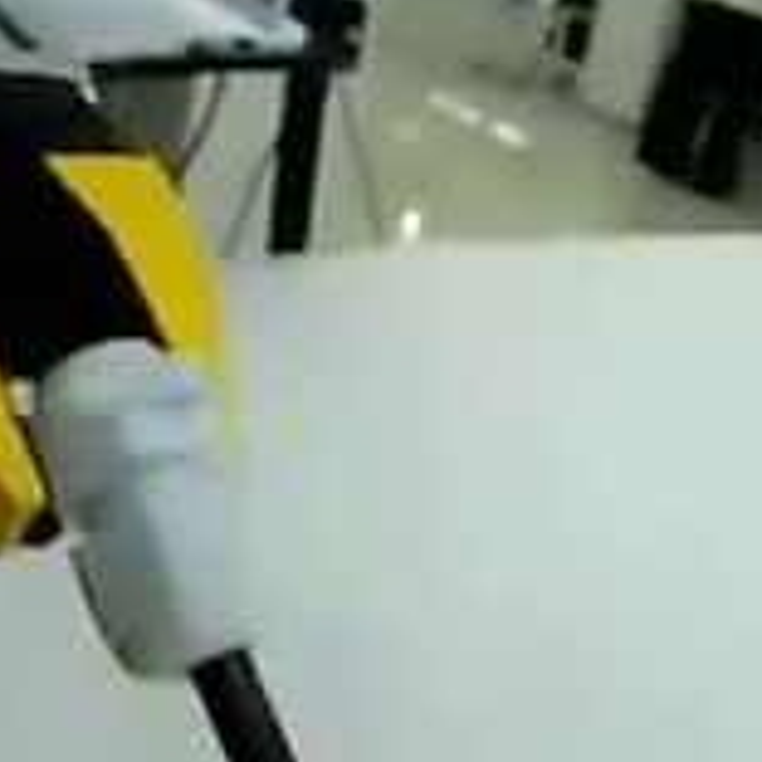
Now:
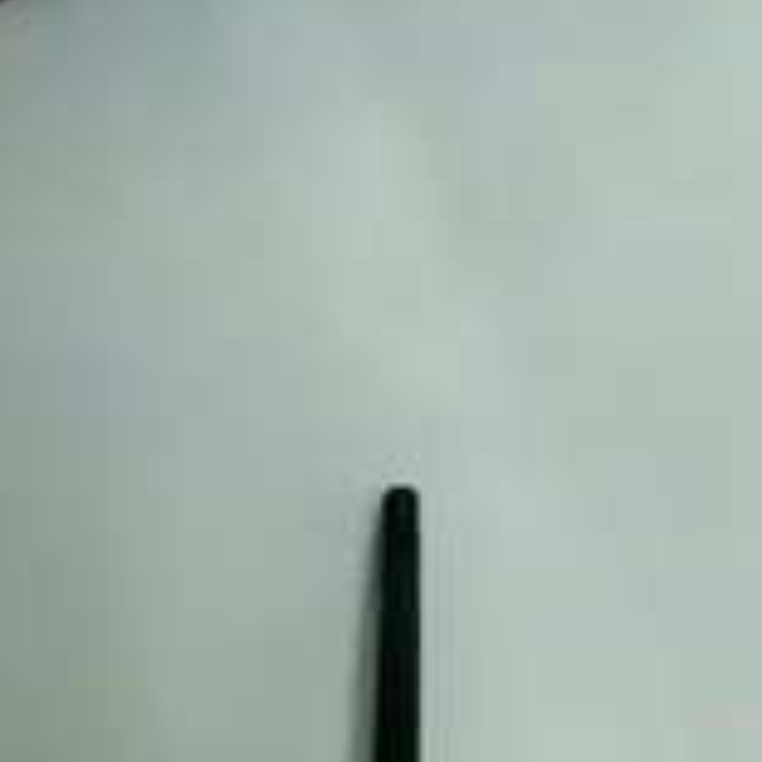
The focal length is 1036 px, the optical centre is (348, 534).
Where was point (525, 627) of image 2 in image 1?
[425, 610]
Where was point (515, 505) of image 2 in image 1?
[408, 573]
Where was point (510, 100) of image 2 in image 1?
[352, 415]
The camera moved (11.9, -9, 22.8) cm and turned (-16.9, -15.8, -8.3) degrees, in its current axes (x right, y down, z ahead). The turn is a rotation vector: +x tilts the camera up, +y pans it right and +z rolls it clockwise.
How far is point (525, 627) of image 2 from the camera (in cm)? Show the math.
Match in image 1: (425, 610)
Lens distortion: small
With the camera's turn undone = (425, 610) rotated by (16.9, 15.8, 8.3) degrees = (743, 328)
Disparity in y = 328 - 627 = -299 px
Pixels from centre = 328 - 534 = -206 px
Depth = (focal length * move down - pixels from centre * move ahead) / disparity = (1036 * (-9) - (-206) * 22.8) / (-299) = (-9324 - (-4696.8)) / (-299) = -4627.2 / (-299) = 15.5 cm
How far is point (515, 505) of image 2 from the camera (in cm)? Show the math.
Match in image 1: (408, 573)
Lens distortion: small
With the camera's turn undone = (408, 573) rotated by (16.9, 15.8, 8.3) degrees = (732, 285)
Disparity in y = 285 - 505 = -220 px
Pixels from centre = 285 - 534 = -249 px
Depth = (focal length * move down - pixels from centre * move ahead) / disparity = (1036 * (-9) - (-249) * 22.8) / (-220) = (-9324 - (-5677.2)) / (-220) = -3646.8 / (-220) = 16.6 cm
